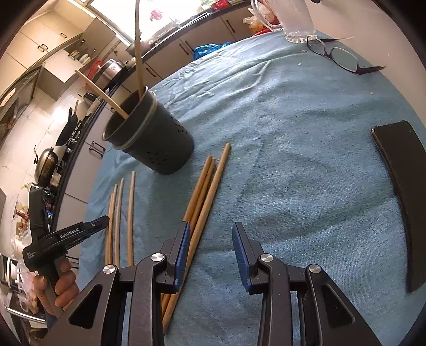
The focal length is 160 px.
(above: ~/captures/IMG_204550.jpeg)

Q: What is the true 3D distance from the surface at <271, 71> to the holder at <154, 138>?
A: Somewhere around 21.1 cm.
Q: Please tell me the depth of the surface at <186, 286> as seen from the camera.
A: I'd estimate 14.2 cm.
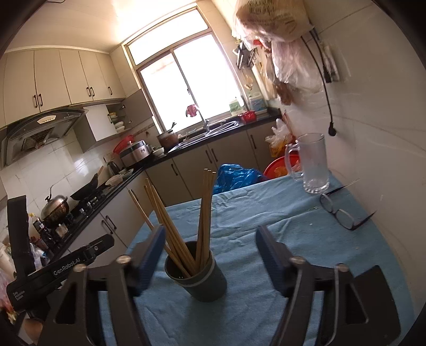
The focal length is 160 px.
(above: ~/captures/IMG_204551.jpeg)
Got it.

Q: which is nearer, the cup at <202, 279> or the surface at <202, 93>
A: The cup at <202, 279>.
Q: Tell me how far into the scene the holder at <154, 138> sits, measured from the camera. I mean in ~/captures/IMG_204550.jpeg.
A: Around 16.9 cm.
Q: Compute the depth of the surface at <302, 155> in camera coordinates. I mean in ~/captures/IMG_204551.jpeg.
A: The depth is 37.1 cm.
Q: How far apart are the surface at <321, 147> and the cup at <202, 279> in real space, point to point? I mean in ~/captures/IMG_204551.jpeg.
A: Best guess: 38.4 cm.
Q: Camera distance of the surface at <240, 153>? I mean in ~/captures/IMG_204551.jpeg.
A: The surface at <240, 153> sits about 142.1 cm away.
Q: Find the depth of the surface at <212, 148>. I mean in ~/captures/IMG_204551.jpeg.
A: The camera is 144.0 cm from the surface at <212, 148>.
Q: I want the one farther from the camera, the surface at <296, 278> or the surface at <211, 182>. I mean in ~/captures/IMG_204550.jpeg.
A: The farther one is the surface at <211, 182>.
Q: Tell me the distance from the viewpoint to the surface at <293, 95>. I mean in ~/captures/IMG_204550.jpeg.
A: Estimated at 16.7 cm.
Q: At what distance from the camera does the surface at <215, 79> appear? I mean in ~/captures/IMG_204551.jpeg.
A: About 167.7 cm from the camera.
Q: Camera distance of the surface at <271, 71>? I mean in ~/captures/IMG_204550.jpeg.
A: 20.5 cm, roughly.
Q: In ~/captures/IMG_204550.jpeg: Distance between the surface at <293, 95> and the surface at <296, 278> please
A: Straight line: 20.1 cm.
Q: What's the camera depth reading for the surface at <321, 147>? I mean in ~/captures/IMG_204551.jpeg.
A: I'd estimate 32.7 cm.
